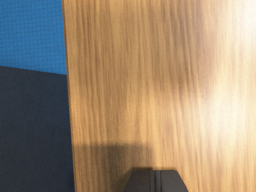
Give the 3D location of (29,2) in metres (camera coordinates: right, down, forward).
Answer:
(-0.379, -0.361, 1.037)

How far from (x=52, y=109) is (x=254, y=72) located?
0.773 meters

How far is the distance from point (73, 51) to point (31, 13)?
1.021m

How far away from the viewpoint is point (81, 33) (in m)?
0.122

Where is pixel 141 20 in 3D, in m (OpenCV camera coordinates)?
(0.006, -0.034, 0.117)

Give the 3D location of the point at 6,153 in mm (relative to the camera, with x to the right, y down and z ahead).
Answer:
(-270, 130, 609)

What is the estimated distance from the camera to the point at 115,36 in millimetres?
119

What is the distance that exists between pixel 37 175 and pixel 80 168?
26.05 inches

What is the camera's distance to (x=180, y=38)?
113 millimetres

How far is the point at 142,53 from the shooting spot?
0.117m

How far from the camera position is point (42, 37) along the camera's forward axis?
102.8 centimetres

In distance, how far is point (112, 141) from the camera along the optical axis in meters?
0.120

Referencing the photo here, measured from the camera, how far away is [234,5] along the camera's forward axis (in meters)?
0.108

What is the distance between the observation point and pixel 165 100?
11.5 cm

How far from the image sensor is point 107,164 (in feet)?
0.397
